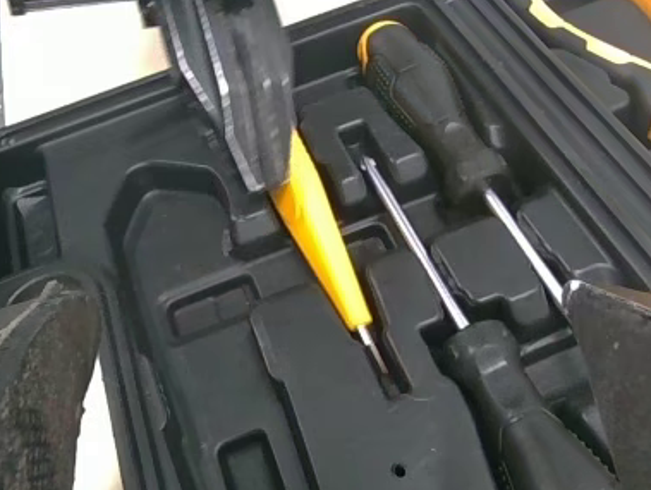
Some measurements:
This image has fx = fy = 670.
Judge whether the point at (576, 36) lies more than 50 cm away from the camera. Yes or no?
no

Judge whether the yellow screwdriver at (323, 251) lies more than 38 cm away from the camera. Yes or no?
no

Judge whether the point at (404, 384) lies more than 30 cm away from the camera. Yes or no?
no

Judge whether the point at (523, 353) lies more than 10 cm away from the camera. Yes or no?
yes

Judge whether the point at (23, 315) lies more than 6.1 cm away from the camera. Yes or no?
yes

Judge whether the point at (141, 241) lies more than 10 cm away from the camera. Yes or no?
yes

